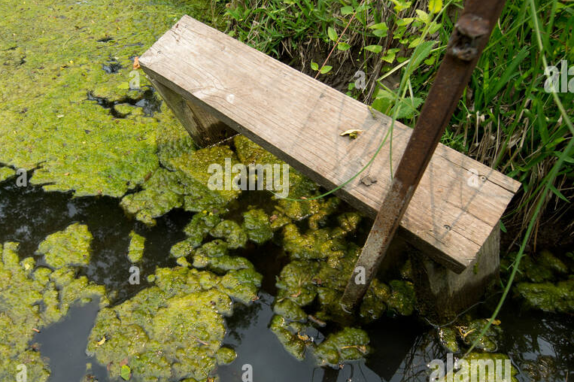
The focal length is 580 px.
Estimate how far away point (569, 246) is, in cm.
139.7
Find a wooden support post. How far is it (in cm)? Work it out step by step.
Pixel: (455, 285)
Opposite edges: (418, 301), (499, 256)
Apparent size = √((499 − 418)² + (301 − 256)²) = 93 px
Real size ≈ 19.2 cm
Distance = focal length × real size ÷ apparent size = 580 × 19.2 ÷ 93 = 119.7 cm
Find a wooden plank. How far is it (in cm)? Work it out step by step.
Pixel: (322, 144)
Opposite edges: (156, 43), (491, 228)
Apparent size = √((491 − 156)² + (228 − 43)²) = 383 px
Real size ≈ 79.9 cm
Distance = focal length × real size ÷ apparent size = 580 × 79.9 ÷ 383 = 121.0 cm
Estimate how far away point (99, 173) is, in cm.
166.0
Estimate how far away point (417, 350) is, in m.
1.216
